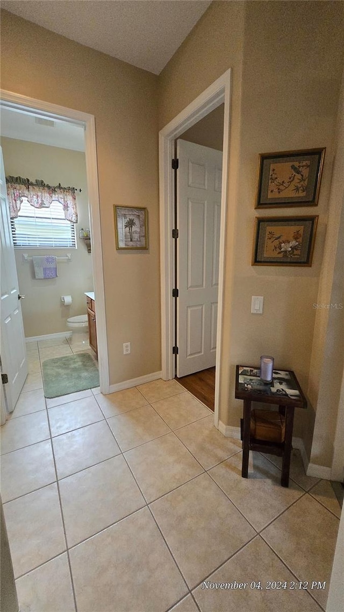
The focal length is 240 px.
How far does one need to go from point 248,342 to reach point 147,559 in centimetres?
123

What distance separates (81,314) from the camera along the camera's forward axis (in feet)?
13.3

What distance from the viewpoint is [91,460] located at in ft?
5.20

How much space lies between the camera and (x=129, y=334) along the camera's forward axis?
2.37m

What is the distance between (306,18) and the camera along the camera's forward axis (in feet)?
4.03

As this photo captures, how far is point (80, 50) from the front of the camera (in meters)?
1.79

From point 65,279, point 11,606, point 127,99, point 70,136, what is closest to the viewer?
point 11,606

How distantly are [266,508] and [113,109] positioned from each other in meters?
2.96

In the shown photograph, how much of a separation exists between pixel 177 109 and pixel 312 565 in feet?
9.50

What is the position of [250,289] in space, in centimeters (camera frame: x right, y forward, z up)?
(52, 156, 11)

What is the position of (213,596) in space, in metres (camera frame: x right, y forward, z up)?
(0.17, 0.95, -1.16)

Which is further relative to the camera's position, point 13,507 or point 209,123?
point 209,123

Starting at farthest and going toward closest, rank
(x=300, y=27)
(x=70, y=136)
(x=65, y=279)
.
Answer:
(x=65, y=279)
(x=70, y=136)
(x=300, y=27)

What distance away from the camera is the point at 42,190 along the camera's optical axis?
3.39m

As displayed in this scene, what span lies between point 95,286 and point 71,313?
207 centimetres

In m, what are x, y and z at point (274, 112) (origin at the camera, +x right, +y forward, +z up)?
(0.58, 1.35, 1.10)

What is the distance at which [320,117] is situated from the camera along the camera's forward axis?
1287 mm

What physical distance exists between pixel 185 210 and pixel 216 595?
2478 millimetres

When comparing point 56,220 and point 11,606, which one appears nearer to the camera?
point 11,606

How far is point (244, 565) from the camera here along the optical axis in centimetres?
104

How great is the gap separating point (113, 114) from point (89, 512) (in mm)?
2767

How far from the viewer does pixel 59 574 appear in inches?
40.0

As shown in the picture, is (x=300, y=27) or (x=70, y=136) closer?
(x=300, y=27)
